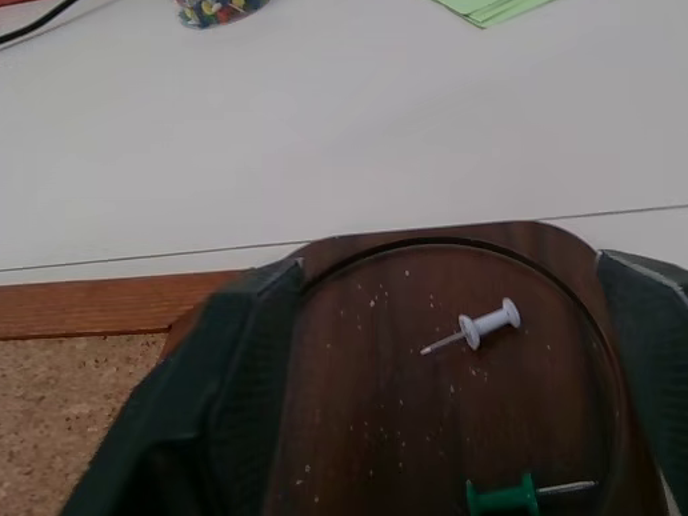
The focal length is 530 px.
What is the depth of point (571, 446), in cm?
10.4
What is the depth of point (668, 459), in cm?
7.6
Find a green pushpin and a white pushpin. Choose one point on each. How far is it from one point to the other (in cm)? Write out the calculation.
Green pushpin: pixel (515, 498), depth ≈ 9.7 cm
White pushpin: pixel (494, 320), depth ≈ 12.5 cm
Offset in the image plane ≈ 2.8 cm
Depth offset = 12.5 − 9.7 = 2.8 cm
Distance = √(offset in the image plane² + depth offset²) = √(2.8² + 2.8²) = 4.0 cm
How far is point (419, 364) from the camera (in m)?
0.125
